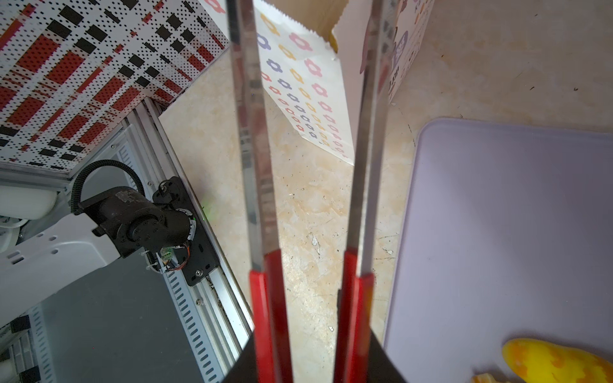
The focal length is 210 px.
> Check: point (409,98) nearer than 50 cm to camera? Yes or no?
yes
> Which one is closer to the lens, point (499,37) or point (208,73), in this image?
point (499,37)
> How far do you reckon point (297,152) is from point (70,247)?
31 cm
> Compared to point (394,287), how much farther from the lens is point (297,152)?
8 cm
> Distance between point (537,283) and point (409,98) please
29 cm
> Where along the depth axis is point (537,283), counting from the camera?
27 cm
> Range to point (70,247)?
24 cm
